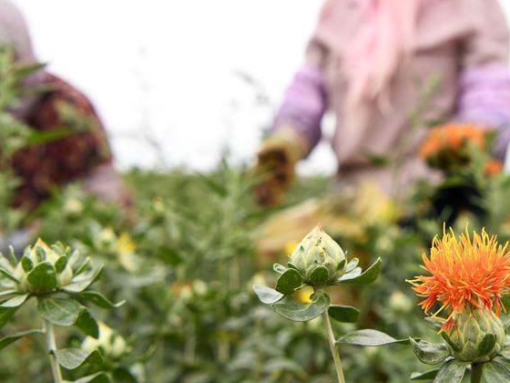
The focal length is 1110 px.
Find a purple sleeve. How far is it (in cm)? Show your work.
Position in the image: (489, 101)
Endpoints: (476, 65), (504, 158)
Size in the image = √((504 − 476)² + (158 − 65)²) = 97 px
Real size ≈ 21.8 cm
Distance = focal length × real size ÷ size in the image = 1110 × 21.8 ÷ 97 = 249.5 cm
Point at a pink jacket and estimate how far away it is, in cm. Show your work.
Position in the image: (415, 86)
Endpoints: (273, 128), (508, 46)
Size in the image = √((508 − 273)² + (128 − 46)²) = 249 px
Real size ≈ 59.2 cm
Distance = focal length × real size ÷ size in the image = 1110 × 59.2 ÷ 249 = 263.9 cm
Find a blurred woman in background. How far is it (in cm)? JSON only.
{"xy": [30, 108], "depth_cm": 263.2}
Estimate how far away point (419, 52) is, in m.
2.64
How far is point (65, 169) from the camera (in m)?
2.65
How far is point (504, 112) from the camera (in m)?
2.45
